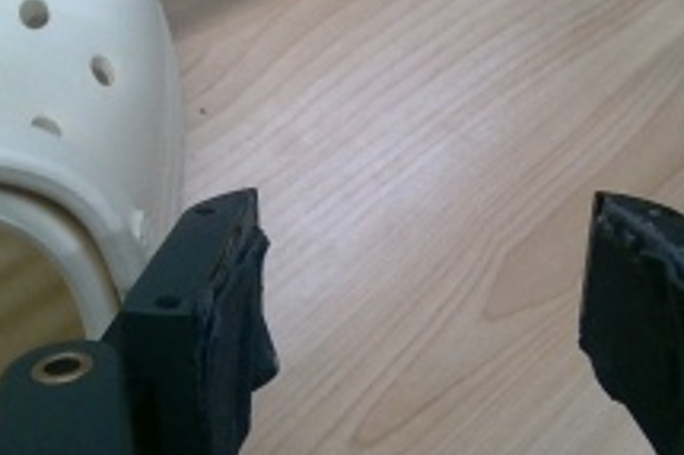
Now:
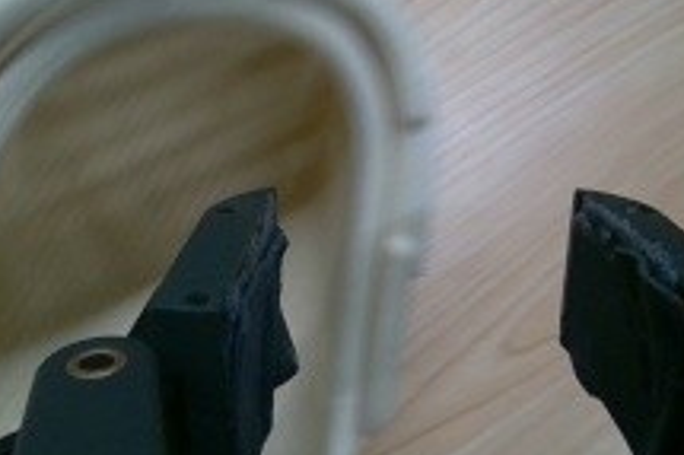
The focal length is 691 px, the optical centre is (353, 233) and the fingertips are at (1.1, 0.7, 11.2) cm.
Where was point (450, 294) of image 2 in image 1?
[294, 393]
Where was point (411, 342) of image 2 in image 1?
[257, 449]
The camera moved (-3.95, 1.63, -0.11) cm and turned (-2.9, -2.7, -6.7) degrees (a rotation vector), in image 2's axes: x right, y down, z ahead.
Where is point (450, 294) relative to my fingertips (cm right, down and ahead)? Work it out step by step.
In image 1: (294, 393)
Lens distortion: small
Without the rotation = (294, 393) rotated by (2.9, 2.7, 6.7) degrees = (311, 350)
Parallax in x = 311 − 450 = -139 px
Pixels from centre = 311 − 353 = -42 px
Depth = (focal length × move right − pixels from centre × move ahead) / parallax = (691 × (-3.95) − (-42) × (-0.11)) / (-139) = (-2729.45 − 4.62) / (-139) = -2734.07 / (-139) = 19.7 cm
Right of the camera = (x − centre x) × depth / focal length = (450 − 353) × 19.7 / 691 = 2.8 cm
Down from the camera = (y − centre y) × depth / focal length = (294 − 233) × 19.7 / 691 = 1.7 cm
From the fingertips = (right, down, depth) − fingertips = (2.8, 1.7, 19.7) − (1.1, 0.7, 11.2) = (1.7, 1.0, 8.5) cm
Between the fingers? no
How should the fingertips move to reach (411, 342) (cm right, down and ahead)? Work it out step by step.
In image 1: (257, 449)
Lens distortion: small
Without the rotation = (257, 449) rotated by (2.9, 2.7, 6.7) degrees = (269, 400)
Parallax in x = 269 − 411 = -142 px
Pixels from centre = 269 − 353 = -84 px
Depth = (focal length × move right − pixels from centre × move ahead) / parallax = (691 × (-3.95) − (-84) × (-0.11)) / (-142) = (-2729.45 − 9.24) / (-142) = -2738.69 / (-142) = 19.3 cm
Right of the camera = (x − centre x) × depth / focal length = (411 − 353) × 19.3 / 691 = 1.6 cm
Down from the camera = (y − centre y) × depth / focal length = (342 − 233) × 19.3 / 691 = 3.0 cm
From the fingertips = (right, down, depth) − fingertips = (1.6, 3.0, 19.3) − (1.1, 0.7, 11.2) = (0.5, 2.3, 8.1) cm
Between the fingers? no
